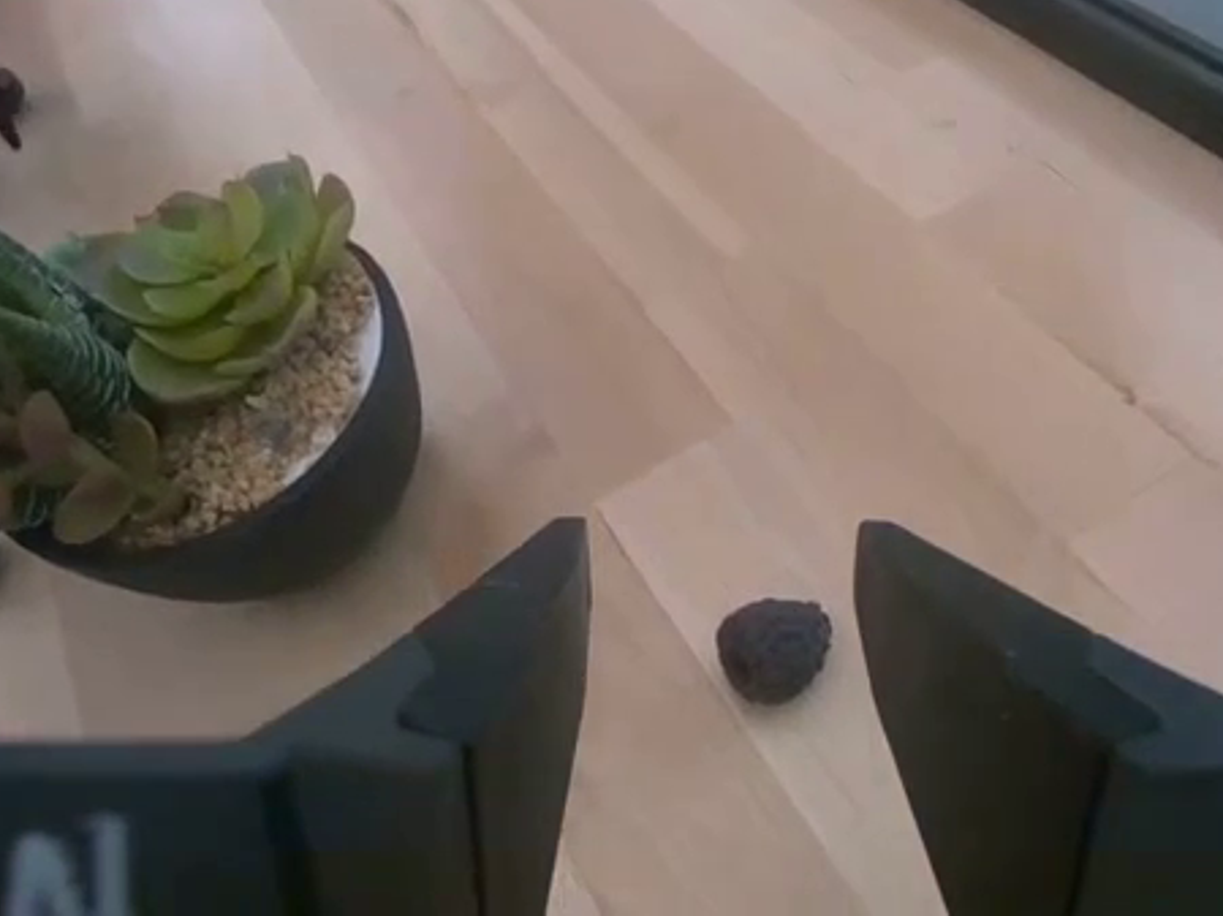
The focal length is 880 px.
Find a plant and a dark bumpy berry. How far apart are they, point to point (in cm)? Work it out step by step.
Plant: at (218, 387), depth ≈ 18.9 cm
Dark bumpy berry: at (773, 648), depth ≈ 20.1 cm
Offset in the image plane ≈ 13.5 cm
Depth offset = 20.1 − 18.9 = 1.2 cm
Total distance = √(offset in the image plane² + depth offset²) = √(13.5² + 1.2²) = 13.6 cm
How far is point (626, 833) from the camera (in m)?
0.194
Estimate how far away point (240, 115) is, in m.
0.366
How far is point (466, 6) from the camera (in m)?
0.397
